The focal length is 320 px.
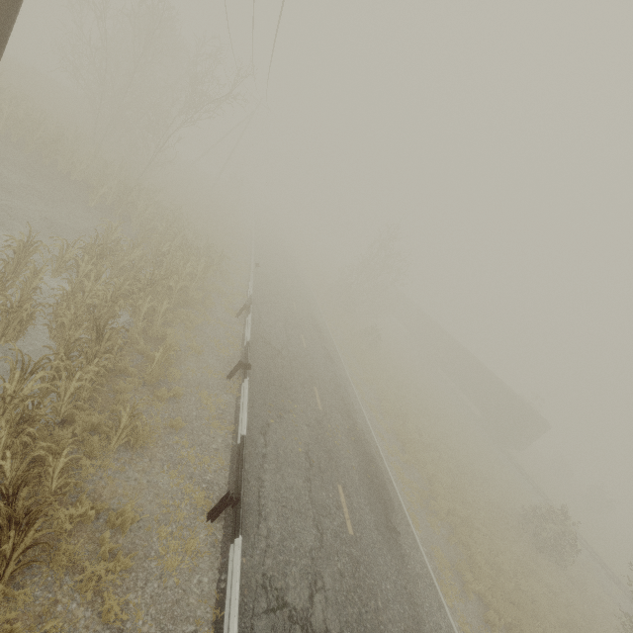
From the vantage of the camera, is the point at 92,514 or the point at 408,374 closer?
the point at 92,514

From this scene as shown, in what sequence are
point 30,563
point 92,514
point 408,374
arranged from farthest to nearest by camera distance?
1. point 408,374
2. point 92,514
3. point 30,563

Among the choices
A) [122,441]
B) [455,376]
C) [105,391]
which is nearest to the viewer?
[122,441]

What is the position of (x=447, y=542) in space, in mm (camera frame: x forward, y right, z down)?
(12484, 5169, 8915)

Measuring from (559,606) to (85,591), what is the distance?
1895 centimetres

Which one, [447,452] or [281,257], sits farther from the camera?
[281,257]

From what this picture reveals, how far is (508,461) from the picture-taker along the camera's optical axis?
29516 millimetres

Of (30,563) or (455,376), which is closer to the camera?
(30,563)

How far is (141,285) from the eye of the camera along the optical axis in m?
10.1

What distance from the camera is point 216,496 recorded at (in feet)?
24.1

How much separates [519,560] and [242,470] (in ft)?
51.9

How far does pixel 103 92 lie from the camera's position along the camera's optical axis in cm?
2050

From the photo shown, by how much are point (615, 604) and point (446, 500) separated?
15.9 m

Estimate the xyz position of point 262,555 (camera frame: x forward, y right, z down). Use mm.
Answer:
(6773, -1154, 5112)

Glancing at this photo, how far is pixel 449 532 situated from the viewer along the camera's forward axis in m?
13.2

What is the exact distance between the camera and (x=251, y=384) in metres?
11.6

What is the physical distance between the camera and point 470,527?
14.2 metres

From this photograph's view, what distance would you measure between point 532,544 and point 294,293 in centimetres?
2186
